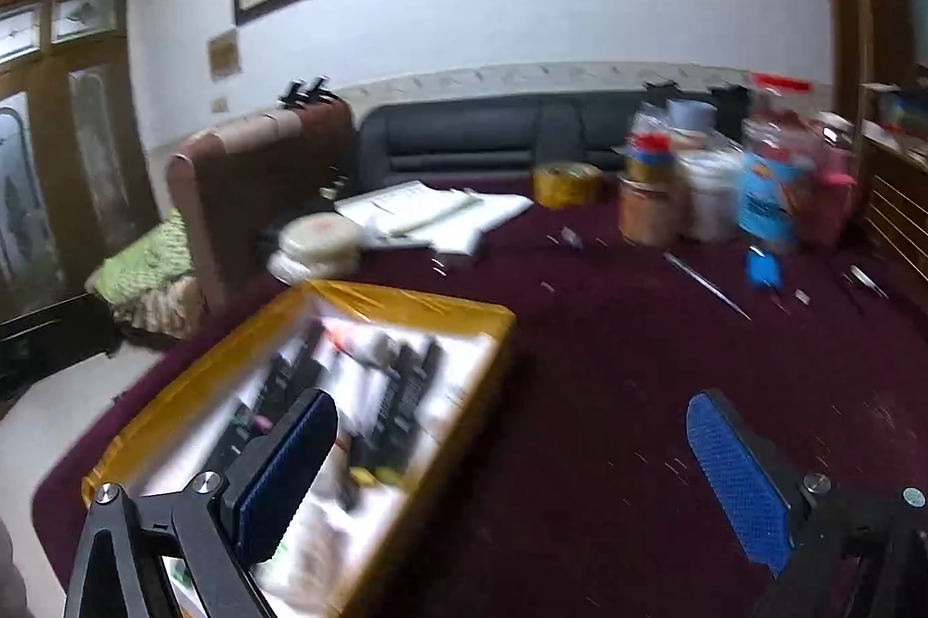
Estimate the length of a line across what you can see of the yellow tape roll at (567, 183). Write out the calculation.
True size ≈ 11.0 cm
Edge pixels: (533, 187), (601, 184)
Size in the image = √((601 − 533)² + (187 − 184)²) = 68 px
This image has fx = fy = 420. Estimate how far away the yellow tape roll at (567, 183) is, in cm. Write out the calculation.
Depth = focal length × true size ÷ size in the image = 420 × 11.0 ÷ 68 = 67.9 cm
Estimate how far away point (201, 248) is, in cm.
115.7
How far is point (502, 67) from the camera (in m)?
1.641
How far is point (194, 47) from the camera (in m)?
1.800
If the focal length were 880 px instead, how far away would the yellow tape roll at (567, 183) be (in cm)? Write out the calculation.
Depth = focal length × true size ÷ size in the image = 880 × 11.0 ÷ 68 = 142.4 cm
